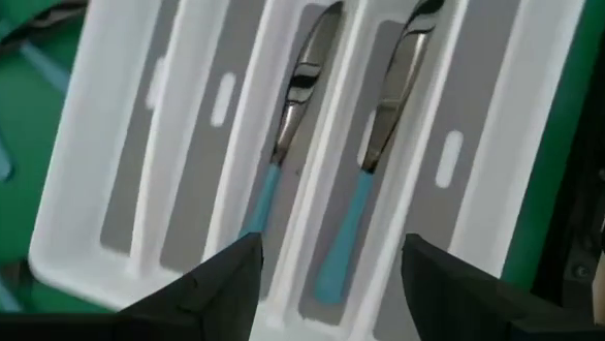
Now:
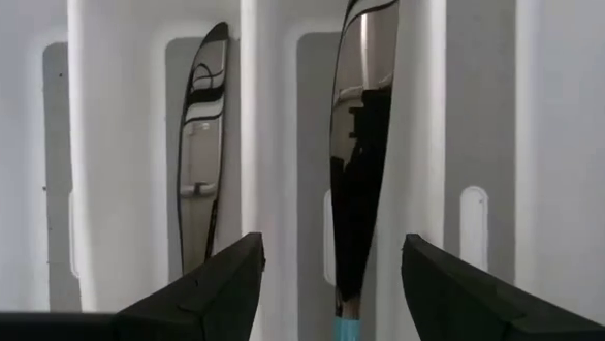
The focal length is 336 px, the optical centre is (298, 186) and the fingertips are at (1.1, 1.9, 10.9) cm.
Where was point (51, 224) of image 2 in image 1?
[206, 91]
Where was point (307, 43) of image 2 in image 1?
[383, 26]
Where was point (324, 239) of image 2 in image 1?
[363, 137]
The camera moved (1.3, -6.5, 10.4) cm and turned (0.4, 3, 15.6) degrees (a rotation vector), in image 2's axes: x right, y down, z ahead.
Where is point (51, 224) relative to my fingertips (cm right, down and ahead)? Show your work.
In image 1: (206, 91)
Lens distortion: small
Corrected for the turn = (206, 91) rotated by (-0.4, -3, -15.6) degrees = (165, 123)
Shift in x = 165 - 51 = 114 px
Pixels from centre = 165 - 298 = -133 px
Depth = (focal length * move right - pixels from centre * move ahead) / shift = (336 * 1.3 - (-133) * 10.4) / 114 = (436.8 - (-1383.2)) / 114 = 1820 / 114 = 16.0 cm
Right of the camera ~ -12.0 cm
Down from the camera ~ 1.9 cm
Offset = (right, down, depth) - fingertips = (-12.0, 1.9, 16.0) - (1.1, 1.9, 10.9) = (-13.1, 0.0, 5.1) cm
Between the fingers? no
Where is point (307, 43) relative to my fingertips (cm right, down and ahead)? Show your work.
In image 1: (383, 26)
Lens distortion: small
Corrected for the turn = (383, 26) rotated by (-0.4, -3, -15.6) degrees = (319, 16)
Shift in y = 16 - 43 = -27 px
Pixels from centre = 16 - 186 = -170 px
Depth = (focal length * move down - pixels from centre * move ahead) / shift = (336 * (-6.5) - (-170) * 10.4) / (-27) = (-2184 - (-1768)) / (-27) = -416 / (-27) = 15.4 cm
Right of the camera = (x - centre x) * depth / focal length = (307 - 298) * 15.4 / 336 = 0.4 cm
Down from the camera = (y - centre y) * depth / focal length = (43 - 186) * 15.4 / 336 = -6.6 cm
Offset = (right, down, depth) - fingertips = (0.4, -6.6, 15.4) - (1.1, 1.9, 10.9) = (-0.7, -8.5, 4.5) cm
Between the fingers? no
